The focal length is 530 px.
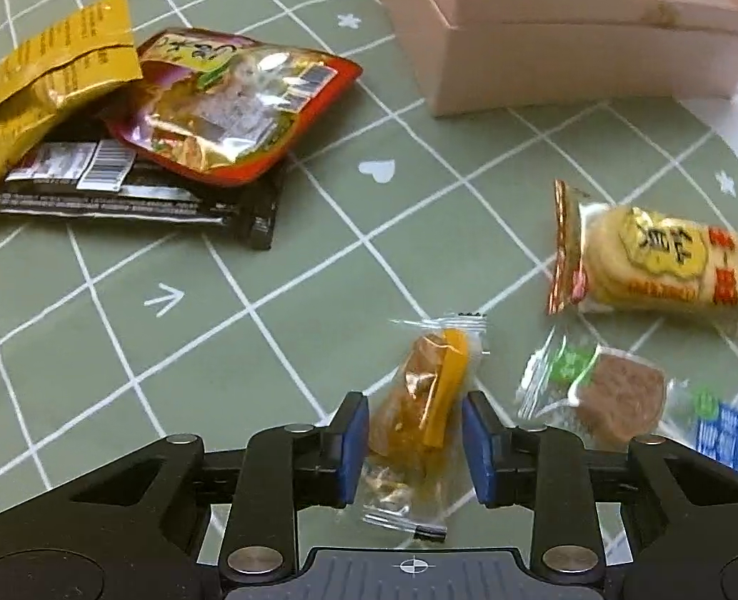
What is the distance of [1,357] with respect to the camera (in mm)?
179

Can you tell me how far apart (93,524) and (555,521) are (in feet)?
0.217

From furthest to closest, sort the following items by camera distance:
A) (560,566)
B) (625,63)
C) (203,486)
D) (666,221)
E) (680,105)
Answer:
(680,105)
(625,63)
(666,221)
(203,486)
(560,566)

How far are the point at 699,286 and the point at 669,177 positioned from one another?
73 millimetres

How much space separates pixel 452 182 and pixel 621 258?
77 mm

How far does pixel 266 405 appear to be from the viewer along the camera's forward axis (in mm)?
177

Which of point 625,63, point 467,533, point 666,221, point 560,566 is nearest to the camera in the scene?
point 560,566

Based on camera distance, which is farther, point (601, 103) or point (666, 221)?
point (601, 103)

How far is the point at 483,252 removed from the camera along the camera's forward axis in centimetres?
20.4

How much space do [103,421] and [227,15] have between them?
0.732ft

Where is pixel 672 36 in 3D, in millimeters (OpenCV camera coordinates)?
(146, -128, 206)

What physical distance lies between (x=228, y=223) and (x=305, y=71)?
82mm

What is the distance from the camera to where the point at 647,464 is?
80mm

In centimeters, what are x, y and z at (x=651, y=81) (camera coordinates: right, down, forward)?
(14.6, -11.4, 23.5)

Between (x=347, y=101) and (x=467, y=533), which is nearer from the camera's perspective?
(x=467, y=533)

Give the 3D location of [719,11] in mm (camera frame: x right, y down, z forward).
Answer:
(172, -143, 195)

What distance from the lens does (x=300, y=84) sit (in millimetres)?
221

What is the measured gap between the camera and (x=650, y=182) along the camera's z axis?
22.2 cm

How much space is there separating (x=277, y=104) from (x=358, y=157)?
4.2 cm

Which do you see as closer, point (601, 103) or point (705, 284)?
point (705, 284)

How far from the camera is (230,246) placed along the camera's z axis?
7.96 inches

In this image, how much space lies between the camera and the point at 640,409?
16.9cm

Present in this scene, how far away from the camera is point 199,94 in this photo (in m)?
0.211
